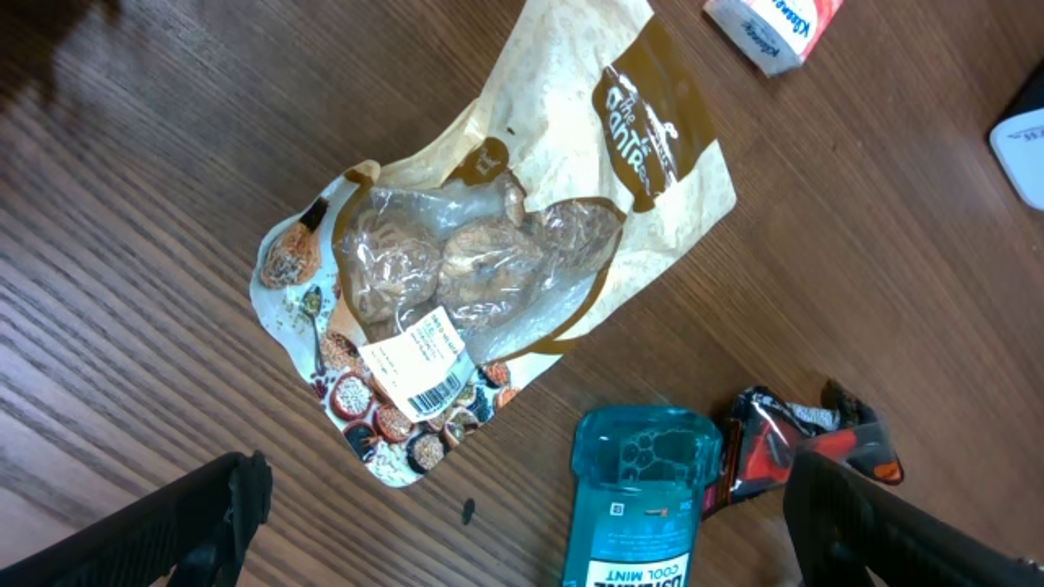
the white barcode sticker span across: 3.7 cm
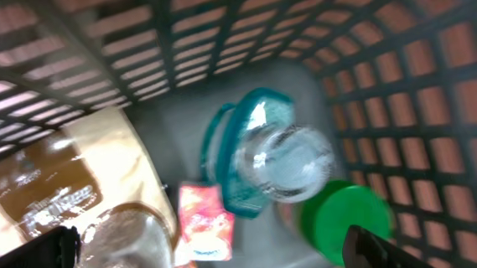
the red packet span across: 4.9 cm
